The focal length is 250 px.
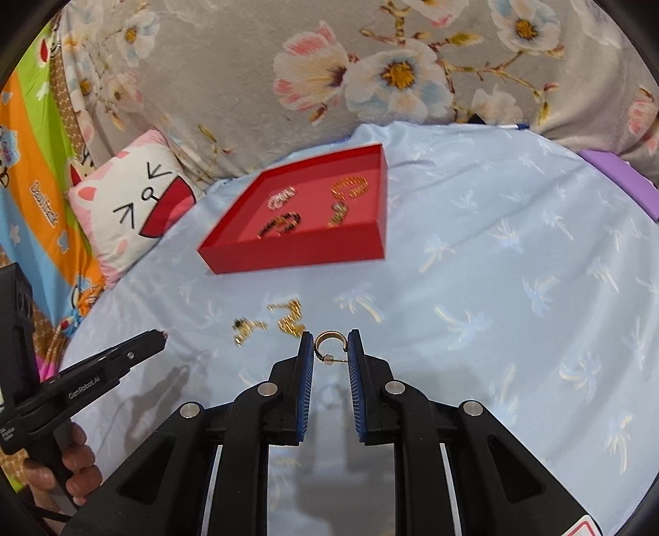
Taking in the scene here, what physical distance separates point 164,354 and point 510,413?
35.2 centimetres

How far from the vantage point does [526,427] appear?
0.107 m

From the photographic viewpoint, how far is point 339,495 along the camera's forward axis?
0.118 meters

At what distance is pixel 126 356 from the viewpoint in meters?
0.133

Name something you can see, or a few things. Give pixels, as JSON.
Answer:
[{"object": "matching hoop earring", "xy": [330, 339]}, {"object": "purple strip", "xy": [618, 182]}]

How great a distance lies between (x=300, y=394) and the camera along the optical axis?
0.260 ft

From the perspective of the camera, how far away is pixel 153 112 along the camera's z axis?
0.478 metres

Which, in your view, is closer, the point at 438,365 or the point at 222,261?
the point at 438,365

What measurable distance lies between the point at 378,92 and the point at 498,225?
0.380 meters

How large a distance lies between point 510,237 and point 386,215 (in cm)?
15.3

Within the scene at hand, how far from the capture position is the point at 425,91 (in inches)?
15.57

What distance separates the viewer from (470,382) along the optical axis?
0.147 meters

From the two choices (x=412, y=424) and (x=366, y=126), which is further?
(x=366, y=126)

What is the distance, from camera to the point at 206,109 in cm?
46.9

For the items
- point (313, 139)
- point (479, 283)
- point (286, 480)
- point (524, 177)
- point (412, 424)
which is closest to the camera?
point (412, 424)

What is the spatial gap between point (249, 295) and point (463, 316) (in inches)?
8.95

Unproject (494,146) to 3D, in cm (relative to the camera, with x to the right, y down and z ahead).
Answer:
(28.0, -22.4, 32.8)

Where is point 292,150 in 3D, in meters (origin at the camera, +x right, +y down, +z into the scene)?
(-0.096, -0.315, 0.573)
